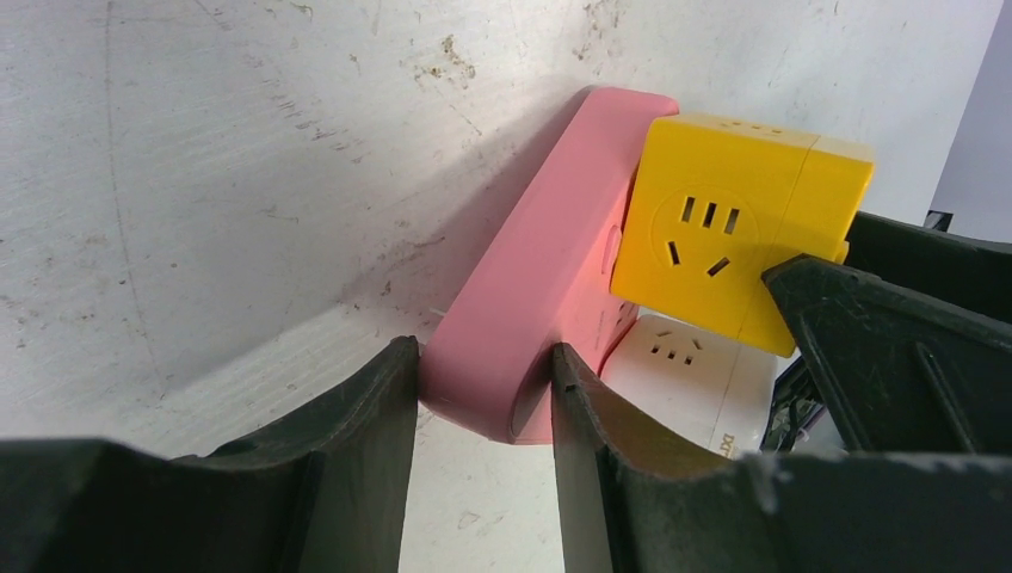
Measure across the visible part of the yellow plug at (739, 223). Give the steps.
Physical size ~ 6.1 cm
Edge pixels: (633, 188), (844, 259)
Size in the image = sqrt((844 - 633)**2 + (259 - 188)**2) = 223 px
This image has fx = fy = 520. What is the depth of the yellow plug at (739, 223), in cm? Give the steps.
Depth = focal length * physical size / size in the image = 520 * 6.1 / 223 = 14.2 cm
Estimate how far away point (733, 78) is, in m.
0.252
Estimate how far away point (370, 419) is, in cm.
9.0
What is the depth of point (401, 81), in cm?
15.0
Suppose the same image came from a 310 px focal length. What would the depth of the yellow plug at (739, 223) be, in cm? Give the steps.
Depth = focal length * physical size / size in the image = 310 * 6.1 / 223 = 8.5 cm
